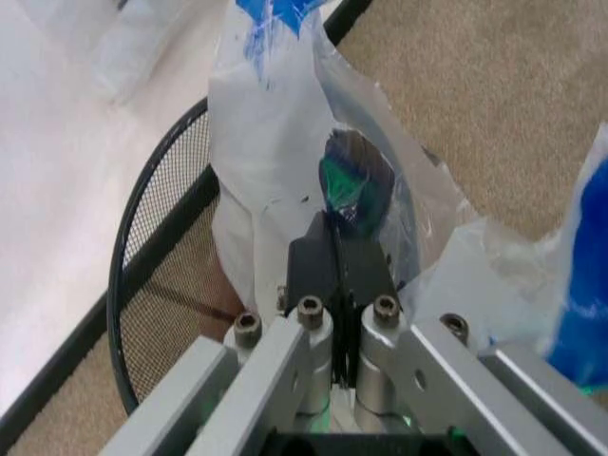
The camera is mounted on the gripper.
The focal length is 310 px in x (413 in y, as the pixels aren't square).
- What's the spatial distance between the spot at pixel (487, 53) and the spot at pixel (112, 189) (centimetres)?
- Roughly 59.2 centimetres.
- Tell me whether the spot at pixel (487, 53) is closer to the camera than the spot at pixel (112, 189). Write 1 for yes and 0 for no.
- 0
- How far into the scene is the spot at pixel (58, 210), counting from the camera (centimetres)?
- Roughly 38.3 centimetres.
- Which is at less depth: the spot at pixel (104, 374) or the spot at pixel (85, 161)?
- The spot at pixel (85, 161).
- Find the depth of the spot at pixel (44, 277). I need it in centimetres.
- Roughly 41.5 centimetres.
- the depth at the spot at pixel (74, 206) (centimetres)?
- Roughly 39.4 centimetres.
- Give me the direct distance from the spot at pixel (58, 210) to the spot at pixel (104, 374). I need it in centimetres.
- Roughly 24.1 centimetres.
